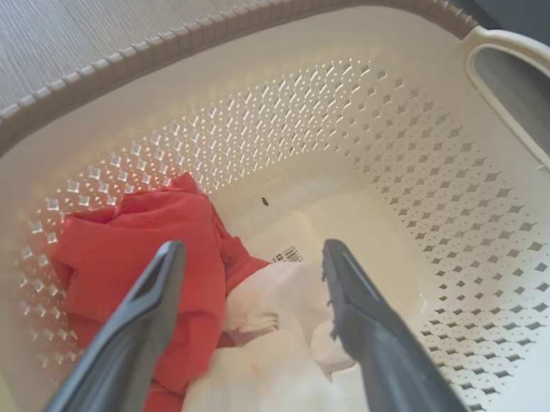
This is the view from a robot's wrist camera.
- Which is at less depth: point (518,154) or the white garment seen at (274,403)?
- The white garment seen at (274,403) sits closer.
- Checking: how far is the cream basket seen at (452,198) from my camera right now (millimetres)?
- It's roughly 259mm from the lens.
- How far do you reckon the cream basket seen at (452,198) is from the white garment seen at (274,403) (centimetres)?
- Estimated: 19cm.
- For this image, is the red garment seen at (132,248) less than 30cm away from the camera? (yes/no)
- Yes.
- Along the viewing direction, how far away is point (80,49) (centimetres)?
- I'd say 34cm.
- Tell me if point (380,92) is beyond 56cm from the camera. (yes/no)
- No.
